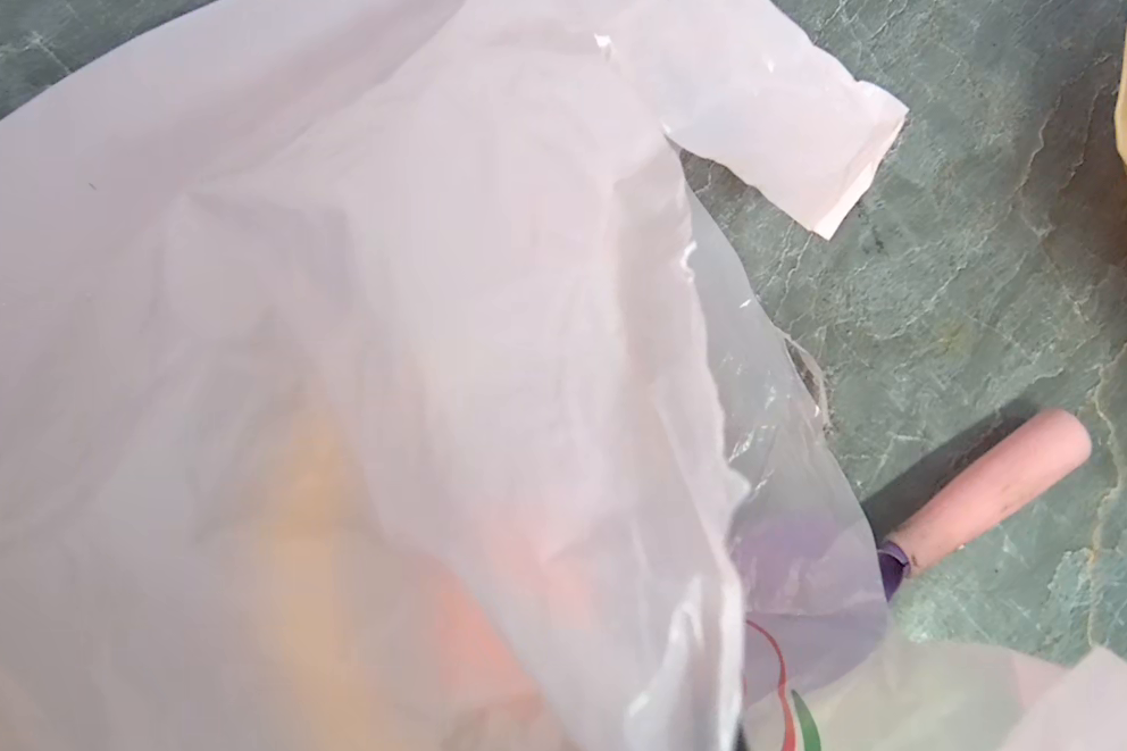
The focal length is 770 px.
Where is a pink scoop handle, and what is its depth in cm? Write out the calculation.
Pixel: (1038, 455)
Edge pixels: (905, 554), (1079, 423)
Apparent size = sqrt((1079 - 905)^2 + (554 - 423)^2) = 218 px
Actual size: about 9.1 cm
Distance from the camera = focal length * actual size / apparent size = 770 * 9.1 / 218 = 32.1 cm
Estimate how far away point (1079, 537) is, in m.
0.333
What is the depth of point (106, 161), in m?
0.289
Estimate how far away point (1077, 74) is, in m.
0.397
